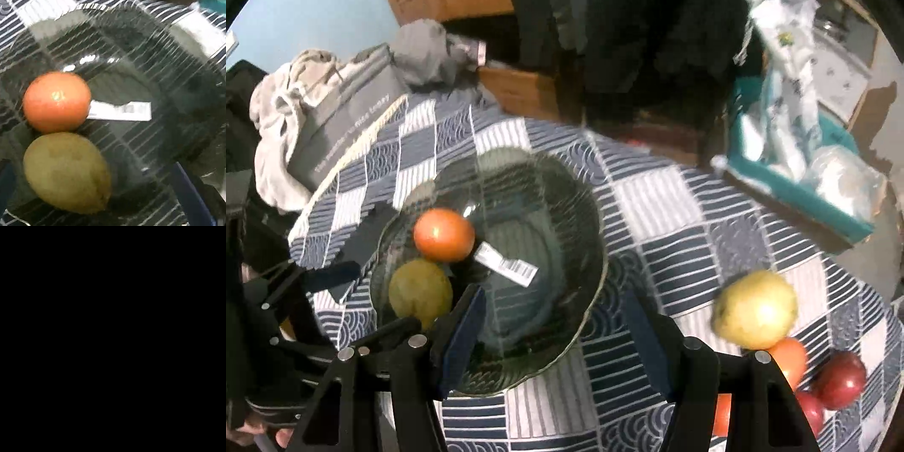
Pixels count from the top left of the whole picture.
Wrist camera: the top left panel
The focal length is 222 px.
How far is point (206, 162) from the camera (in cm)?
18.0
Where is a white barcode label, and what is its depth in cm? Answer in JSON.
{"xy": [120, 110], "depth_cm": 23.8}
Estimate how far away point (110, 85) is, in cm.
25.3
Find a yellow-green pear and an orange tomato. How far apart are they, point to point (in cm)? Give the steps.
Yellow-green pear: pixel (66, 172), depth ≈ 15.1 cm
Orange tomato: pixel (57, 101), depth ≈ 17.3 cm
Offset in the image plane ≈ 5.1 cm
Depth offset = 17.3 - 15.1 = 2.2 cm
Total distance = √(offset in the image plane² + depth offset²) = √(5.1² + 2.2²) = 5.6 cm
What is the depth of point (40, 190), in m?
0.151
